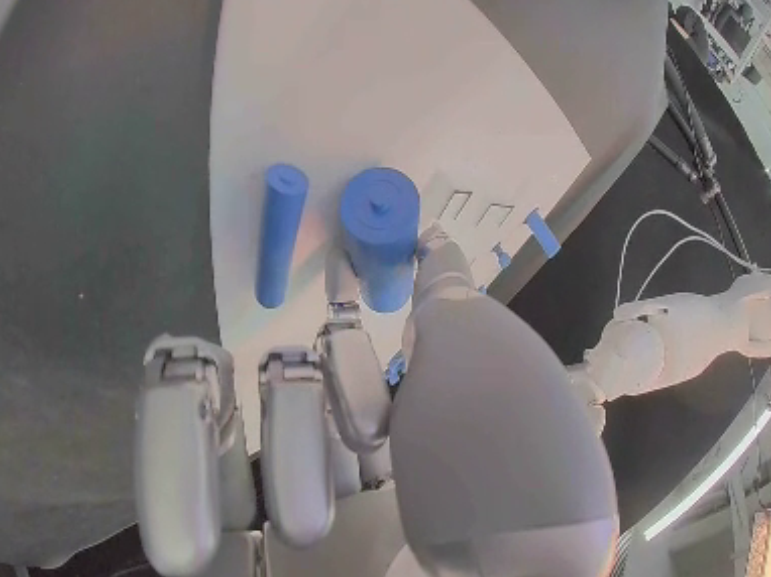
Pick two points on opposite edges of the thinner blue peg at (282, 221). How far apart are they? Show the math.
Actual span: about 4.9 cm
Edges: (275, 308), (288, 165)
Span in pixels = sqrt((288 - 275)^2 + (308 - 165)^2) = 144 px
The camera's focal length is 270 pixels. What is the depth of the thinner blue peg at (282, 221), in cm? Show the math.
Distance from the camera = focal length * actual span / span in pixels = 270 * 4.9 / 144 = 9.2 cm
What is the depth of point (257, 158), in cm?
7.4
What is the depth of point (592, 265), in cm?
65.1
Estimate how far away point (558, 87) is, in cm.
13.7
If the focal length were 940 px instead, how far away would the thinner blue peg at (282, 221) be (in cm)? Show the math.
Distance from the camera = focal length * actual span / span in pixels = 940 * 4.9 / 144 = 32.0 cm
